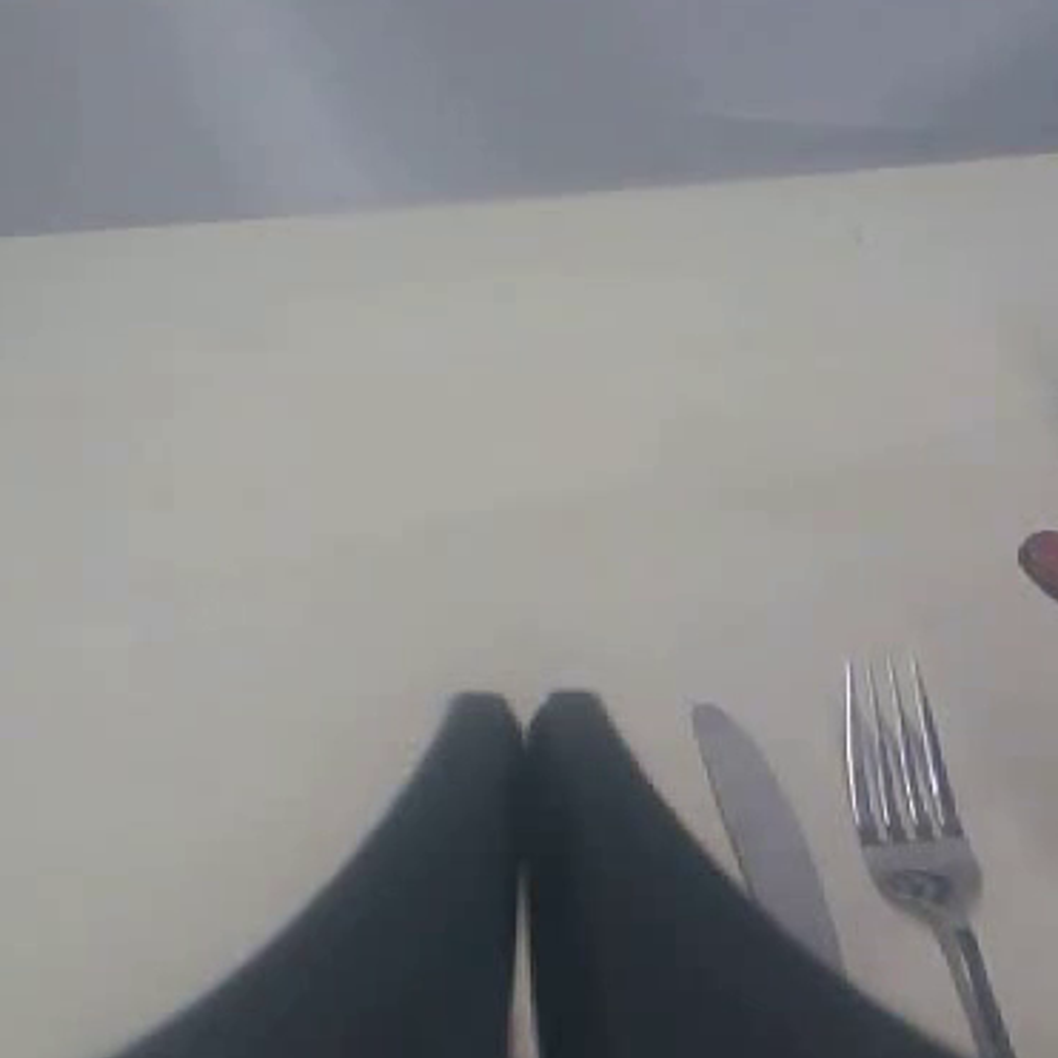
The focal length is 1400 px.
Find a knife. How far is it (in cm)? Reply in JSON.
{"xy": [762, 831], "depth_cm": 35.0}
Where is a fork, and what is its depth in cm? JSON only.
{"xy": [916, 851], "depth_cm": 34.0}
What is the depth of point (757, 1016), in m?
0.066
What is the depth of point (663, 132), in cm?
81.8
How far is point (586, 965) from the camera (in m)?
0.074
